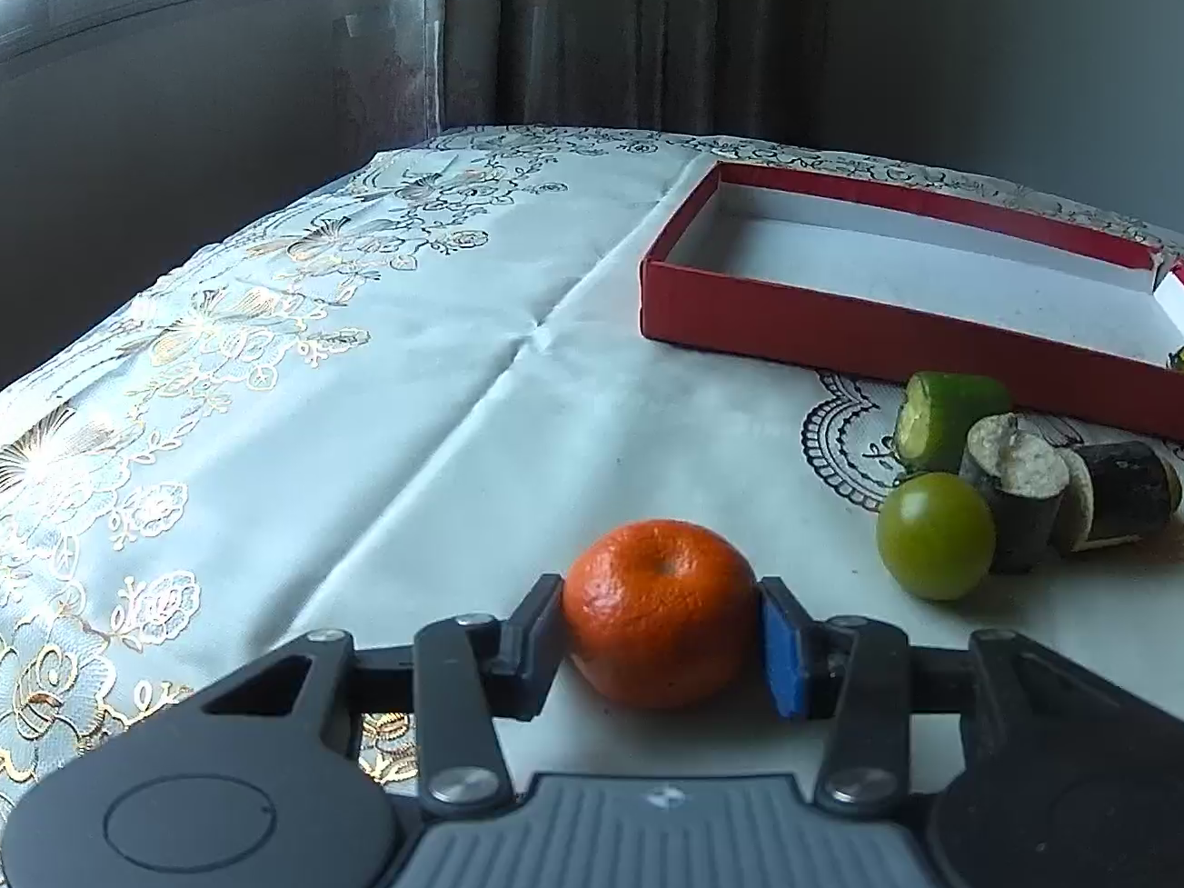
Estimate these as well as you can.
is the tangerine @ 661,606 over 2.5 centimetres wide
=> yes
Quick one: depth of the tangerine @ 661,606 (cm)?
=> about 12.6 centimetres
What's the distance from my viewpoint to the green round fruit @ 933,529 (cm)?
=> about 16.3 centimetres
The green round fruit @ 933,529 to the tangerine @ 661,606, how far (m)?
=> about 0.079 metres
